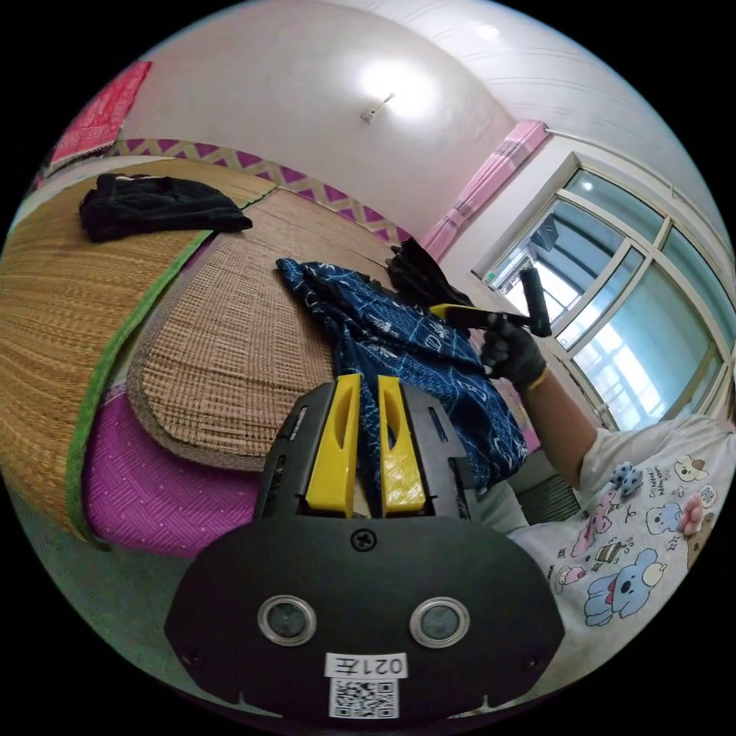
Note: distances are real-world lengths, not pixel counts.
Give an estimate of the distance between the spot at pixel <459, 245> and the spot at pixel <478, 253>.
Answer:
25.2 centimeters.
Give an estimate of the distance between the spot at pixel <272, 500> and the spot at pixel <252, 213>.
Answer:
83.3 centimeters.
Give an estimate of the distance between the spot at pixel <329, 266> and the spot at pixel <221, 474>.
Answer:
49.0 centimeters.
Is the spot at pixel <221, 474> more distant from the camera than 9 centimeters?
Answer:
Yes.
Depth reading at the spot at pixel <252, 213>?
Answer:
53.5 centimeters.
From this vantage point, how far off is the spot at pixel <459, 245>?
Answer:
184.2 centimeters.
